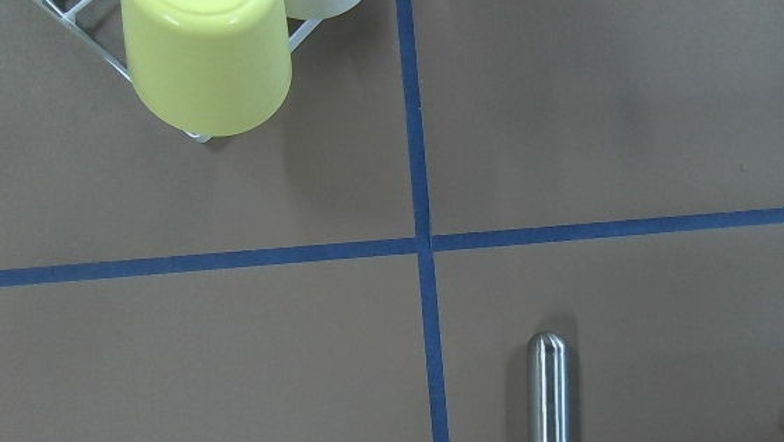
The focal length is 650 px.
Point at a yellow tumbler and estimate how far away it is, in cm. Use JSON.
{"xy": [204, 18], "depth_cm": 24.0}
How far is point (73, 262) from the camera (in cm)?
38.5
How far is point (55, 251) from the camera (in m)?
0.39
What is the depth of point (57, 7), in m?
0.38
